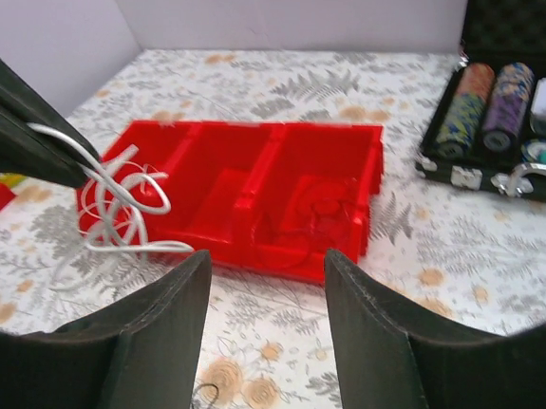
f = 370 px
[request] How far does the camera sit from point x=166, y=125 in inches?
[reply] 20.6 in or so.
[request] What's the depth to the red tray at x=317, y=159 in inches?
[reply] That's 18.6 in.
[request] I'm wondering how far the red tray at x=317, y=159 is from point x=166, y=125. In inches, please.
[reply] I'd say 8.6 in.
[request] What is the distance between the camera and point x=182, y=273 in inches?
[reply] Around 4.4 in.
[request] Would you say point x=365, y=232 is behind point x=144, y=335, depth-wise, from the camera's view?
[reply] yes
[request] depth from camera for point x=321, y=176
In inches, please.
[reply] Its depth is about 19.3 in.
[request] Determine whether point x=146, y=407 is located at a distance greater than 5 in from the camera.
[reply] no
